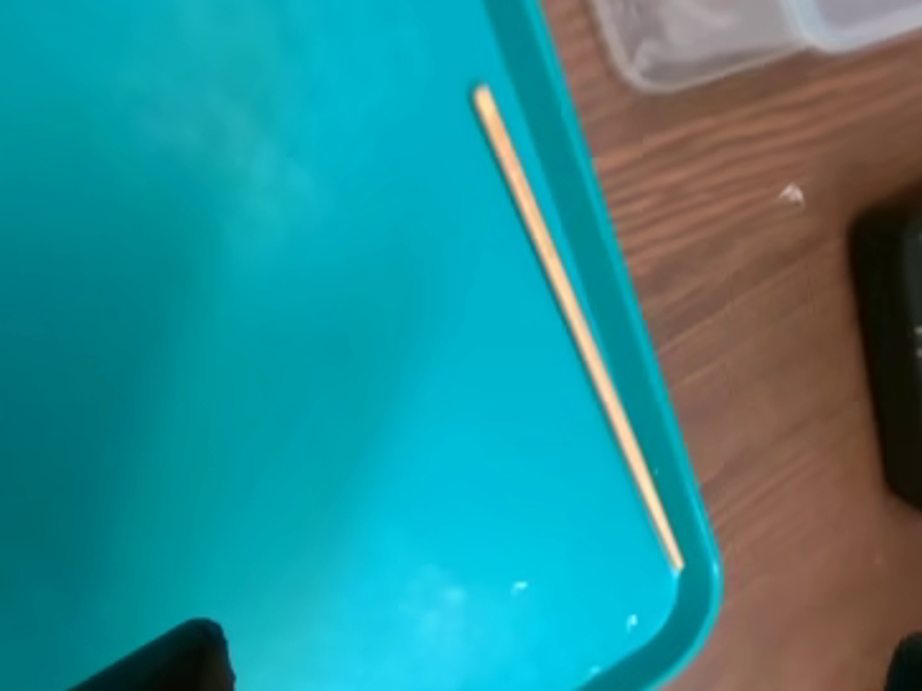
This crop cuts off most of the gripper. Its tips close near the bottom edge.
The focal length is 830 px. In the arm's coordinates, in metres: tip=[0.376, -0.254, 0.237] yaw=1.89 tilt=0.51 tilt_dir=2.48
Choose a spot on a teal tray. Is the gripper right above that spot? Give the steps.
Teal tray: at (168, 382)
Going straight down, the gripper lands at: (288, 354)
Gap right in the picture ≈ -0.042 m
Gap up in the picture ≈ -0.007 m
Picture right, in the arm's axes = (cos(yaw), sin(yaw)) = (cos(1.89), sin(1.89)) = (-0.314, 0.949)
Picture up, in the arm's axes = (-sin(yaw), cos(yaw)) = (-0.949, -0.314)
Move = gap right * picture right + gap up * picture up = -0.042 * (-0.314, 0.949) + (-0.007) * (-0.949, -0.314) = (0.020, -0.038) m
Goal = tip + move = (0.376, -0.254) + (0.020, -0.038) = (0.396, -0.292) m
Distance to move = sqrt(0.020^2 + (-0.038)^2) = 0.043 m
Lined up (within 0.02 m)? 0.043 >= 0.02, so no
